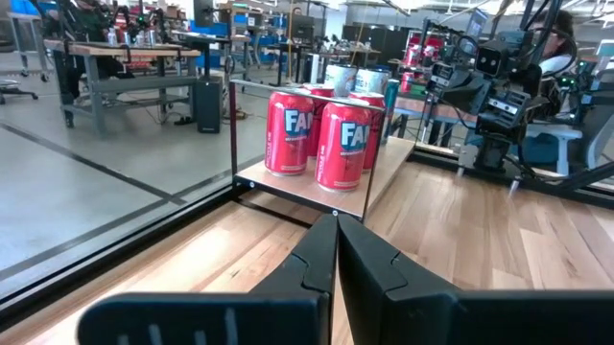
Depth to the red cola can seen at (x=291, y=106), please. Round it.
42 cm.
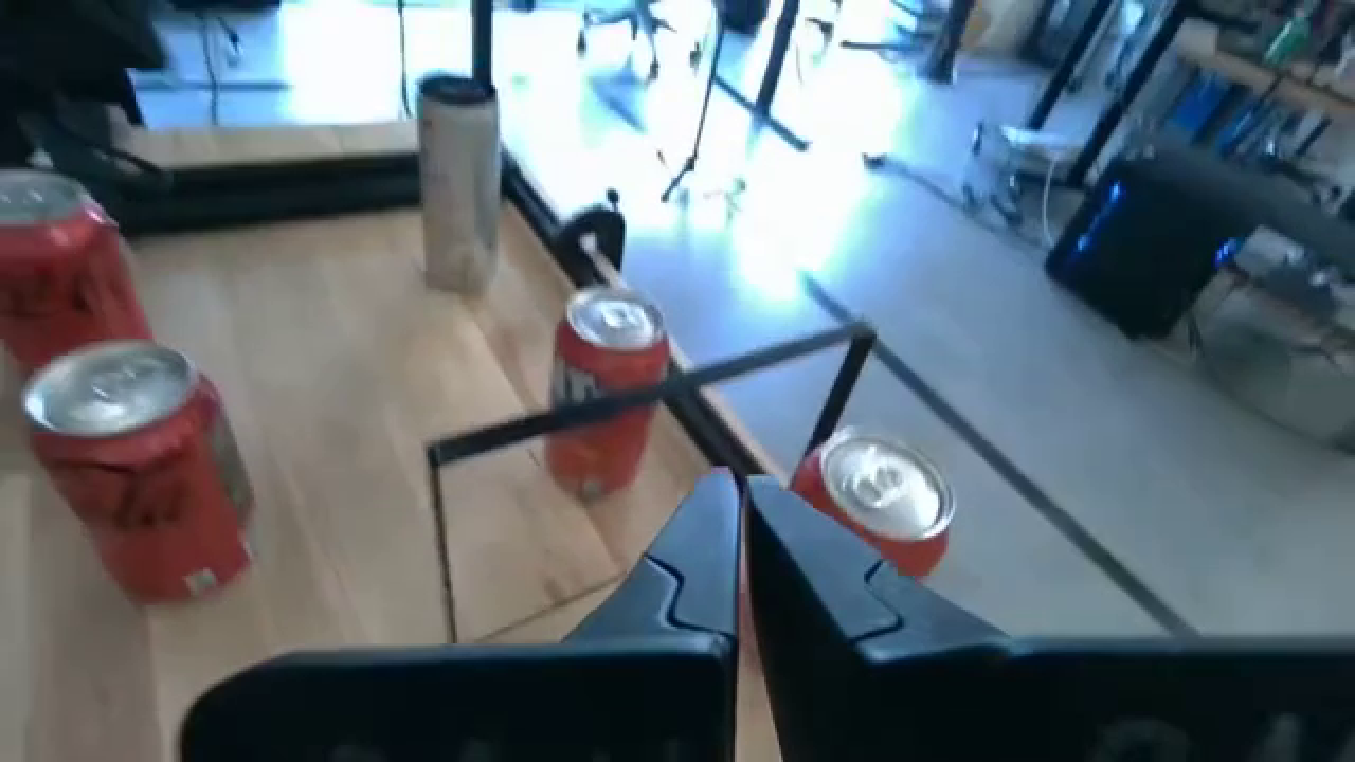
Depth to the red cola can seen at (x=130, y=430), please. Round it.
27 cm.
